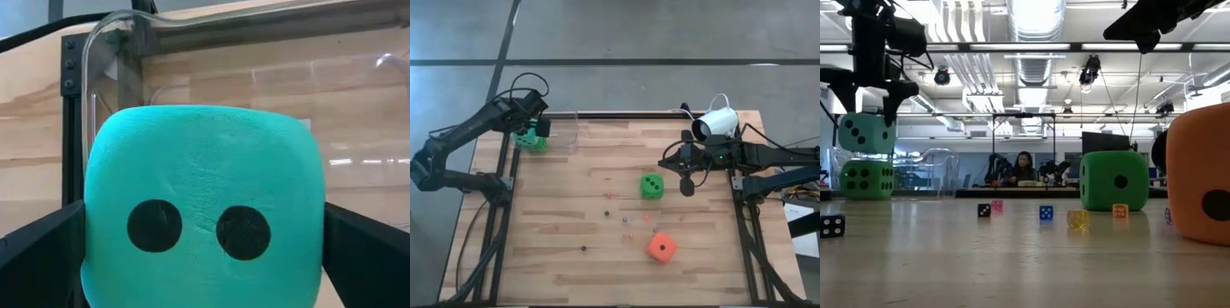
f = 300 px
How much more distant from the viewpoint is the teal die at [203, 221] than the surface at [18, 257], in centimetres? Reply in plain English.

I'd say 2.9 centimetres.

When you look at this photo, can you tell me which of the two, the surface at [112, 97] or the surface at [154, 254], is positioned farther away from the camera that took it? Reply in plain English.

The surface at [112, 97] lies farther out.

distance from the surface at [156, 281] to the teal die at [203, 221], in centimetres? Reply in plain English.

Around 2.3 centimetres, point to point.

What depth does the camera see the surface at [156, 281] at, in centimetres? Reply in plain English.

Around 8.8 centimetres.

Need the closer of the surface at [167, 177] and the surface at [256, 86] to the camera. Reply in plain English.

the surface at [167, 177]

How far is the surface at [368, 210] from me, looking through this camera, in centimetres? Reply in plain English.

26.0 centimetres from the camera.

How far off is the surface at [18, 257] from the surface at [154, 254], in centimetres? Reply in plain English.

Just about 3.8 centimetres.

